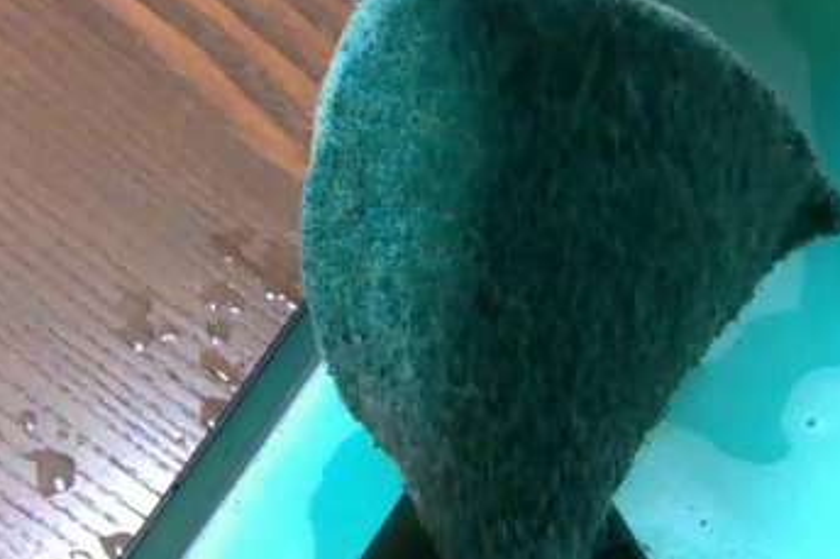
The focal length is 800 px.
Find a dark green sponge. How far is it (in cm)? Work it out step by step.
Position in the image: (565, 189)
Opposite edges: (370, 427), (676, 13)
Size in the image = √((676 − 370)² + (427 − 13)²) = 515 px
True size ≈ 4.9 cm
Distance = focal length × true size ÷ size in the image = 800 × 4.9 ÷ 515 = 7.6 cm
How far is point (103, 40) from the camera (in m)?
0.173
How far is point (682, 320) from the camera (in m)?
0.074
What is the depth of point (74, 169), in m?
0.170
